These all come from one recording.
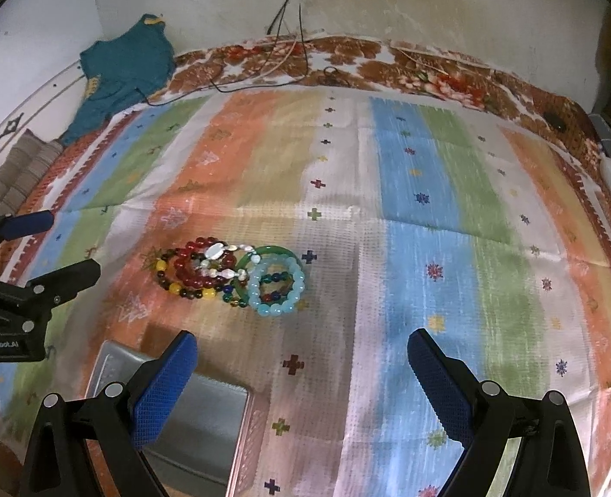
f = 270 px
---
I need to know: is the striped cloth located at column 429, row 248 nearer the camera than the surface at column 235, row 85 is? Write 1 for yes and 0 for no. 1
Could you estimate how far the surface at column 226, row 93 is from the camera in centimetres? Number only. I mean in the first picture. 55.3
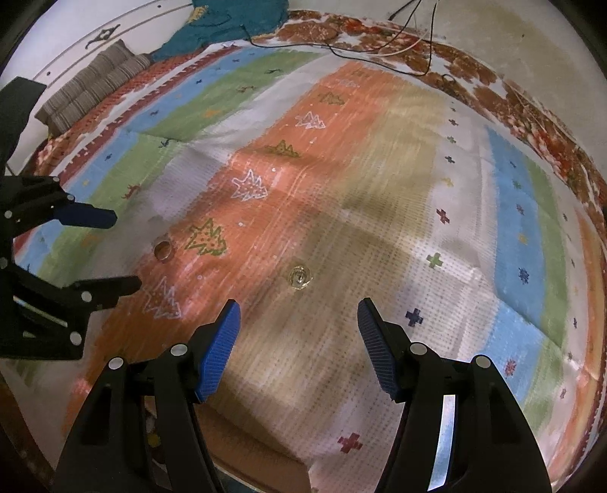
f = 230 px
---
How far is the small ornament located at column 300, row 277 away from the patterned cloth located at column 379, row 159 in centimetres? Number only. 16.4
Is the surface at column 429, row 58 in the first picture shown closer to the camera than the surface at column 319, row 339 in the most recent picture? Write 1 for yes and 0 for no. 0
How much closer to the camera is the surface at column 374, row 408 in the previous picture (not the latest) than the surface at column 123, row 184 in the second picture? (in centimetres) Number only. 3.6
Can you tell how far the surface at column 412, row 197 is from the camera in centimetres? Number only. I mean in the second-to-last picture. 33.1
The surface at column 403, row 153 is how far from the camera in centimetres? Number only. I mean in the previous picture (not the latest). 39.2
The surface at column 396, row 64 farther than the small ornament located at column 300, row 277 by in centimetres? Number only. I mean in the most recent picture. 20.3
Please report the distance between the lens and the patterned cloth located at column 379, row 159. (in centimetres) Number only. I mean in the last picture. 24.4
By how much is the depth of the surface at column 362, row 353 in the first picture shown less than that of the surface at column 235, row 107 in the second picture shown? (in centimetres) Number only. 6.6
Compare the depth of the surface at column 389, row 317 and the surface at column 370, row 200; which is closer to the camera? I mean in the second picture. surface at column 389, row 317
